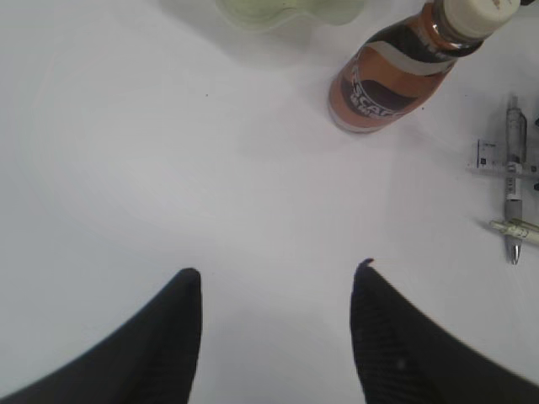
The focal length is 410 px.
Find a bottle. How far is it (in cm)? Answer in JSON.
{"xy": [405, 62], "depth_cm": 24.4}
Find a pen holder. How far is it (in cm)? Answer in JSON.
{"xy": [249, 14], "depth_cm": 33.1}
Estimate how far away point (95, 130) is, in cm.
30.8
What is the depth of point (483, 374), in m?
0.069
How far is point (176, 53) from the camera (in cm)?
32.6
